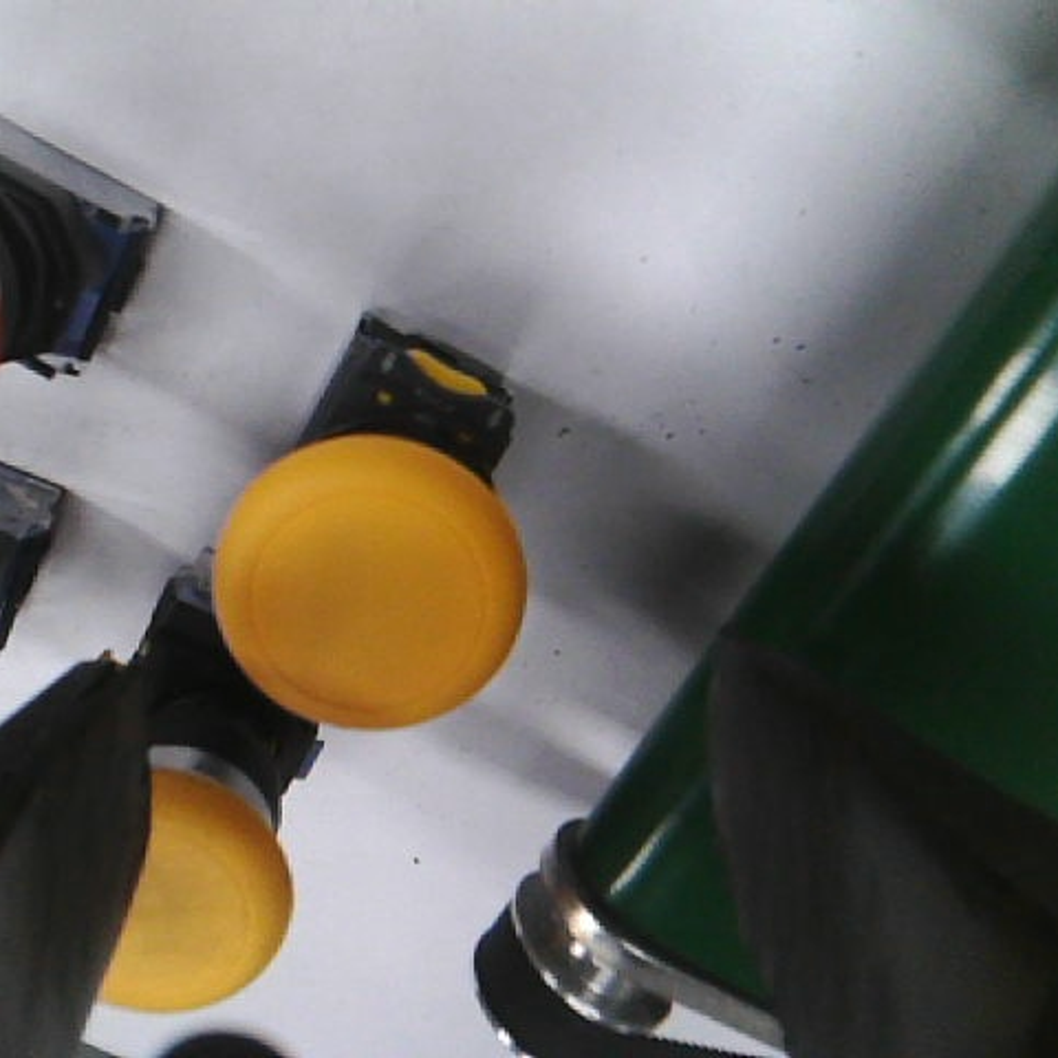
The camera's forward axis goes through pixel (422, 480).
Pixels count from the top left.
Locate the yellow button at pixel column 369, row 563 in 3D relative to the camera. Output x, y, z in inches, where the axes are x right, y up, z forward.

(-0.3, -0.4, 5.1)

